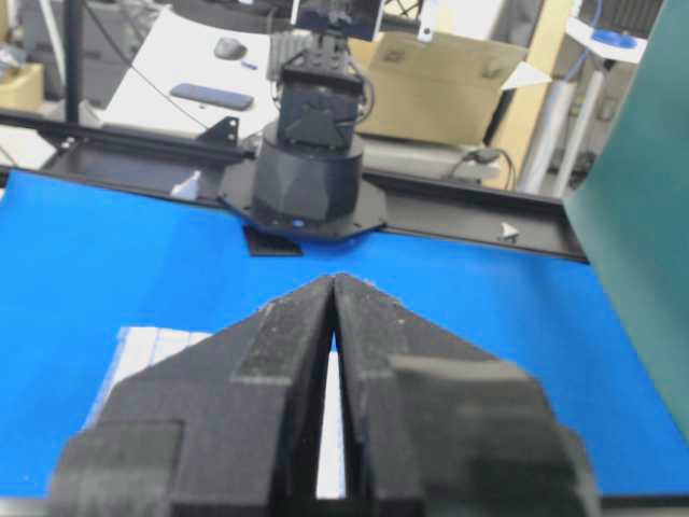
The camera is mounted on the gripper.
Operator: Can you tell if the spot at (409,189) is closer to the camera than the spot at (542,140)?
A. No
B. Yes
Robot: B.
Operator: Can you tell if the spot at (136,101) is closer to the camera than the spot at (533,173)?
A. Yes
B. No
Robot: A.
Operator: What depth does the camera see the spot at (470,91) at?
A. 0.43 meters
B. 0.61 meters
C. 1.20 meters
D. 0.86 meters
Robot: C.
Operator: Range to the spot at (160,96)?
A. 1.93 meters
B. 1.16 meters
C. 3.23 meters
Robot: B.
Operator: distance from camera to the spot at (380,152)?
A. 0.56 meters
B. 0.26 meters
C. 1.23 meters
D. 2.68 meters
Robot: C.
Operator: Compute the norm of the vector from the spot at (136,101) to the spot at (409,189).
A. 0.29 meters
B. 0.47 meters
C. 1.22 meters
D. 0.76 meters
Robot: B.
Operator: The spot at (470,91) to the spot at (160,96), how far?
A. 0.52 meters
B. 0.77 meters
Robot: A.
